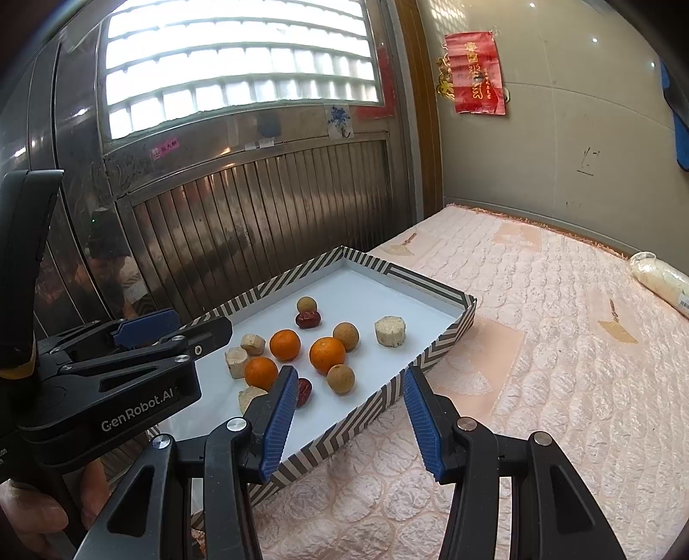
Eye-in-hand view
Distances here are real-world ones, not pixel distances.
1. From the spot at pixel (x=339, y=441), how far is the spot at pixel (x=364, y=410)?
about 3.0 cm
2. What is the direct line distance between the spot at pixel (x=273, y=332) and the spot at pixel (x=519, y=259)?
about 40.4 cm
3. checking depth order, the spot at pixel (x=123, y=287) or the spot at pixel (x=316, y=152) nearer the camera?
the spot at pixel (x=123, y=287)
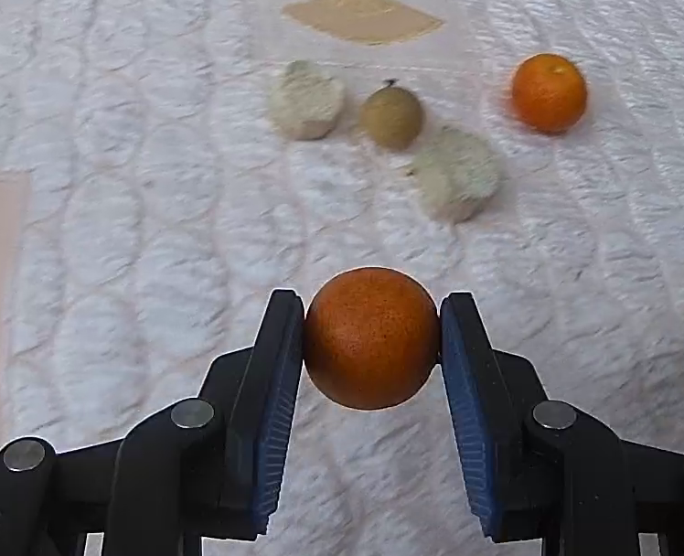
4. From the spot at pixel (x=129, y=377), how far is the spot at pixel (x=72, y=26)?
about 16.2 cm
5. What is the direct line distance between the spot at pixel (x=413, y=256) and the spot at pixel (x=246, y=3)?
about 14.5 cm
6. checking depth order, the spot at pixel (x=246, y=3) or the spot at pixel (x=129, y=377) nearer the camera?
the spot at pixel (x=129, y=377)
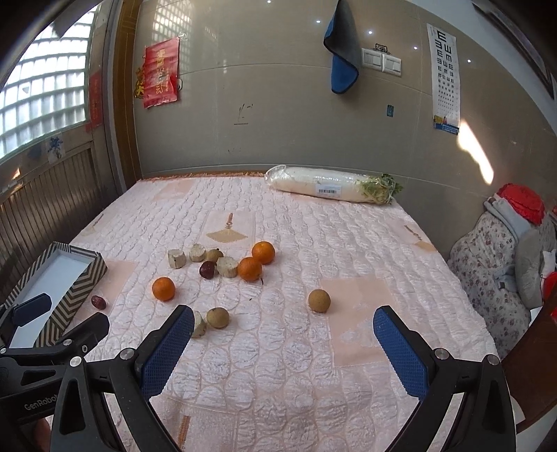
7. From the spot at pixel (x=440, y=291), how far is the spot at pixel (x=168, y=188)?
about 70.4 cm
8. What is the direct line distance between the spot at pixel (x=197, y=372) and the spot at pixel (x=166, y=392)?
about 4.1 cm
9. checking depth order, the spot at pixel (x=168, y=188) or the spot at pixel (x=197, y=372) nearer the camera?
the spot at pixel (x=197, y=372)
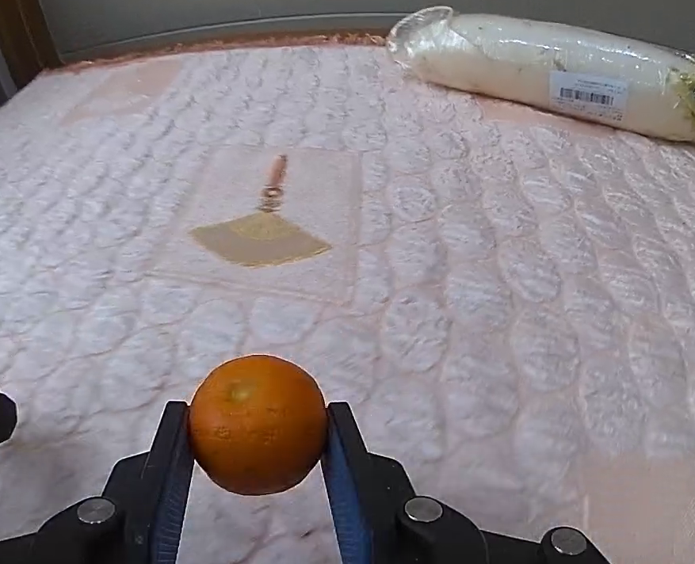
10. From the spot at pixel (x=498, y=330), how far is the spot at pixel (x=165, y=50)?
about 52.4 cm
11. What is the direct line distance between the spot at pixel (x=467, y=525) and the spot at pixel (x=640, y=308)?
about 18.1 cm
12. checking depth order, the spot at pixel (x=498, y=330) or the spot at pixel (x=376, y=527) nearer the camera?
the spot at pixel (x=376, y=527)
